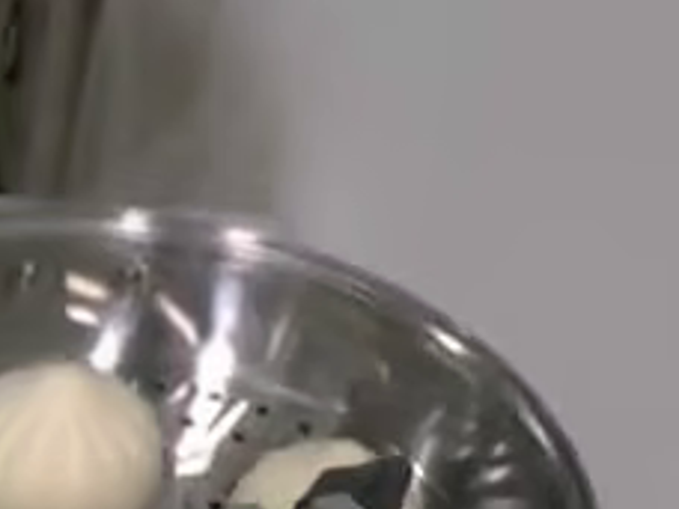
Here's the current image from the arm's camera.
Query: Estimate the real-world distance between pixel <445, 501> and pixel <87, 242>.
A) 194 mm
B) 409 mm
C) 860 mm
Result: A) 194 mm
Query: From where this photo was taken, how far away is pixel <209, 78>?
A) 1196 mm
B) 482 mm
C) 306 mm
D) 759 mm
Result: A) 1196 mm
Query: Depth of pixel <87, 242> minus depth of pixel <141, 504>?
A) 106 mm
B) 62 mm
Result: B) 62 mm
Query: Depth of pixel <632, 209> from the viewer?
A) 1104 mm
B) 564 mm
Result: B) 564 mm
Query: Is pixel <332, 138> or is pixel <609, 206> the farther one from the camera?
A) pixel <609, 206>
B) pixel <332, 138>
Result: B) pixel <332, 138>
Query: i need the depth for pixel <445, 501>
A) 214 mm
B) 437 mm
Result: B) 437 mm
